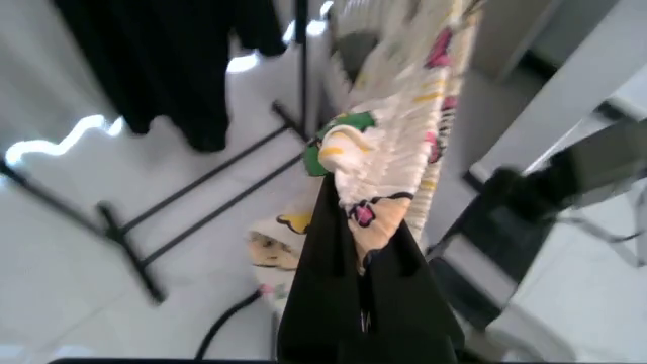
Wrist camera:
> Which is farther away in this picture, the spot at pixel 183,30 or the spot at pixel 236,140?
the spot at pixel 236,140
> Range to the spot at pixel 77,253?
39.0 inches
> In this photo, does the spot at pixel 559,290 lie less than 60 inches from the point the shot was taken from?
yep
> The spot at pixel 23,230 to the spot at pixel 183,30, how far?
34.8 inches
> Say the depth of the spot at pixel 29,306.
35.9 inches
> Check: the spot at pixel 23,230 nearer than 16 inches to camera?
nope
